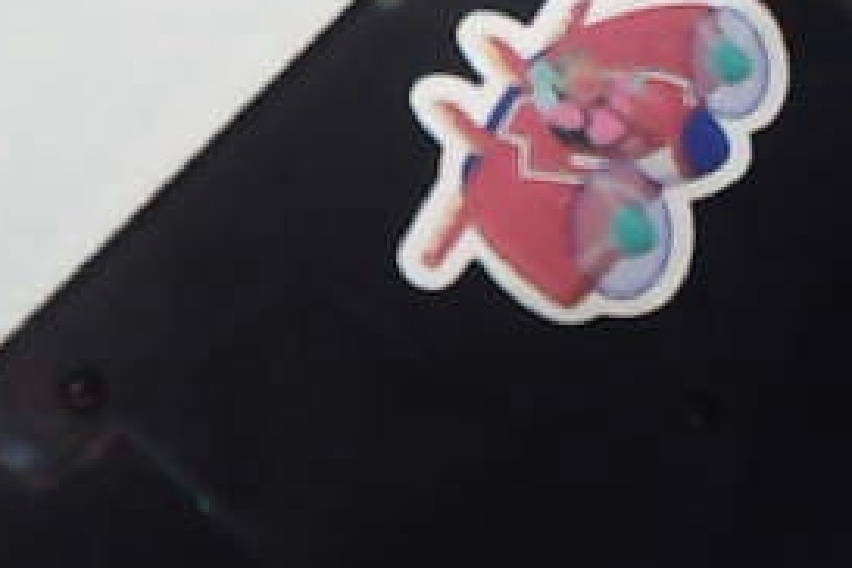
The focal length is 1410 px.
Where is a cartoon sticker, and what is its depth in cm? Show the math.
Position in the image: (594, 145)
Endpoints: (431, 137), (749, 161)
Span in pixels = √((749 − 431)² + (161 − 137)²) = 319 px
Actual span ≈ 3.5 cm
Distance = focal length × actual span / span in pixels = 1410 × 3.5 / 319 = 15.5 cm
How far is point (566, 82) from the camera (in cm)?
15.0
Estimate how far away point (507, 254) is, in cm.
14.2
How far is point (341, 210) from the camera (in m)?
0.139
